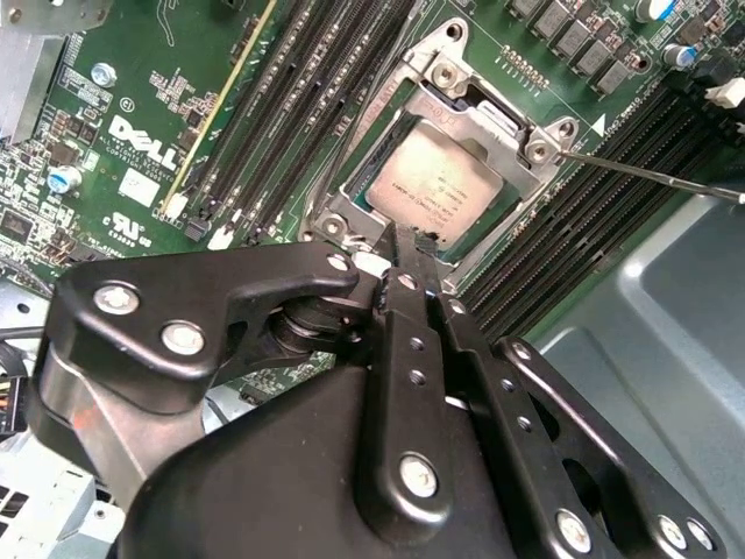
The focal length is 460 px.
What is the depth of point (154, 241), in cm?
19.5
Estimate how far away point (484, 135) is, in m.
0.163
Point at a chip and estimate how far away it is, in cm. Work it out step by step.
Location: (431, 186)
Opposite edges: (390, 156), (475, 220)
Apparent size = sqrt((475 - 390)^2 + (220 - 156)^2) = 106 px
True size ≈ 4.3 cm
Depth = focal length * true size / apparent size = 460 * 4.3 / 106 = 18.7 cm
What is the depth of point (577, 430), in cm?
10.1
